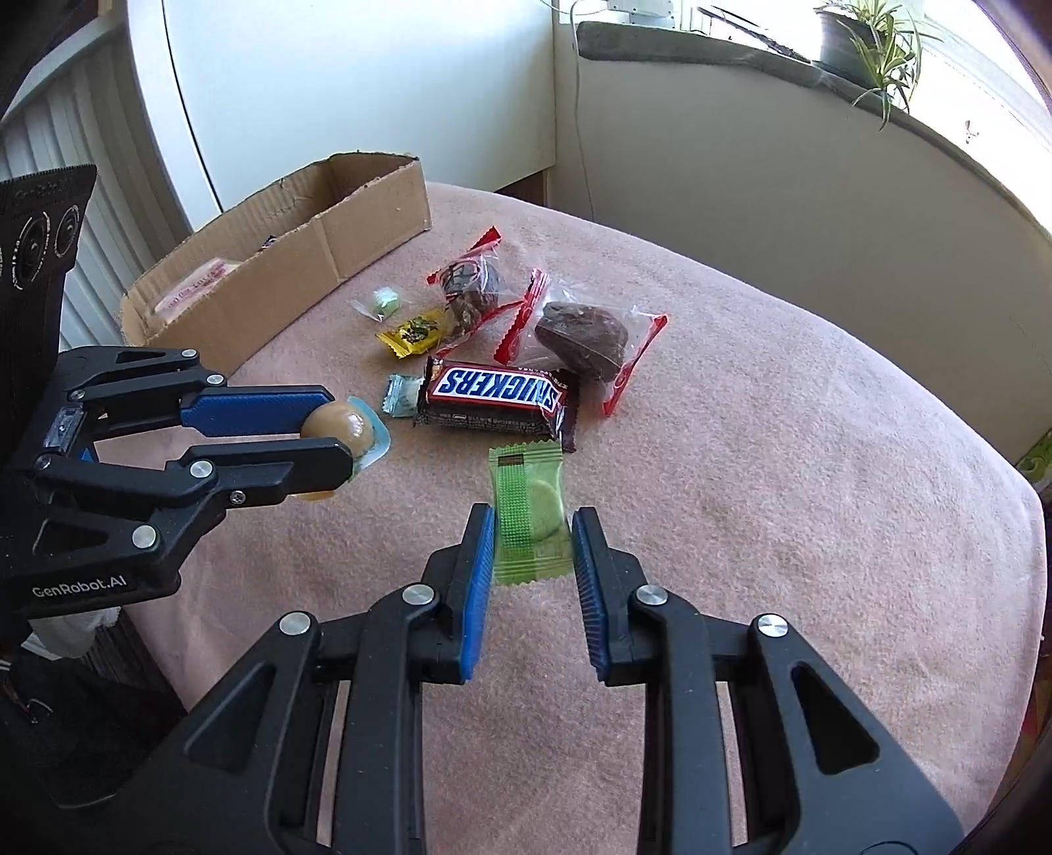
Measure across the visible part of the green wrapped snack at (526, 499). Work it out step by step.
Real span ≈ 4.5 cm
Edge pixels: (521, 443), (534, 580)
Apparent span = √((534 - 521)² + (580 - 443)²) = 138 px
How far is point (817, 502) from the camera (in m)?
0.154
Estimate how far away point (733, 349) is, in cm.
21.4
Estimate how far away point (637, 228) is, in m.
0.693
